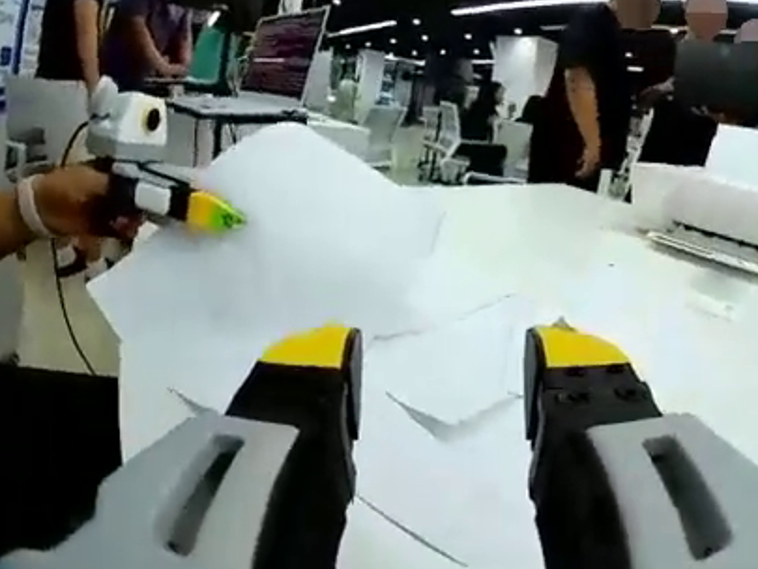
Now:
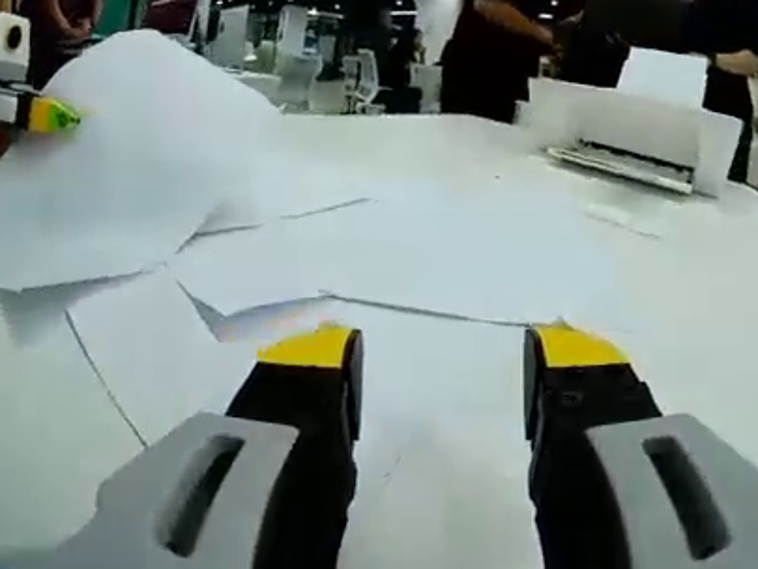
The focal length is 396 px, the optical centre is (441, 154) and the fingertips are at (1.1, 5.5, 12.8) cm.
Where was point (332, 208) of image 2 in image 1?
[485, 306]
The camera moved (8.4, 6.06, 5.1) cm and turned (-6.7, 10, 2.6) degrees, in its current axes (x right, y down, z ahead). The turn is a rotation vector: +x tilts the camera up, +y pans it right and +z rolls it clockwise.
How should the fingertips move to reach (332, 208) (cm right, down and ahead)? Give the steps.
In image 1: (485, 306)
Lens distortion: too large to triangulate
Estimated depth ≈ 34.8 cm
Right of the camera ≈ -10.0 cm
Down from the camera ≈ 5.0 cm
Offset = (right, down, depth) − fingertips = (-10.0, 5.0, 34.8) − (1.1, 5.5, 12.8) = (-11.1, -0.5, 22.0) cm
Between the fingers? no
